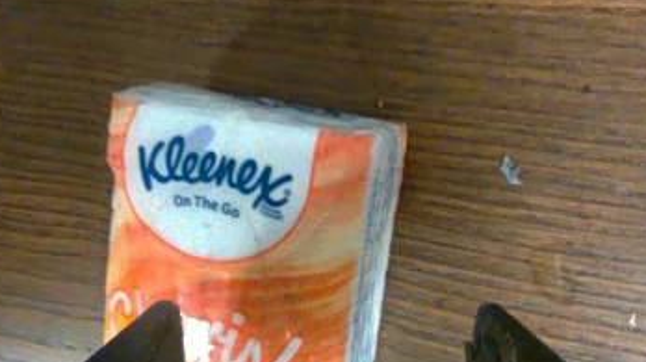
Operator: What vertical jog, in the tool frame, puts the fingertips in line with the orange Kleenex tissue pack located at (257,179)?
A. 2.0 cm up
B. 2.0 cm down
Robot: A
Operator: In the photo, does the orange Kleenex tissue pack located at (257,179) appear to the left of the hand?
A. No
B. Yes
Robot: B
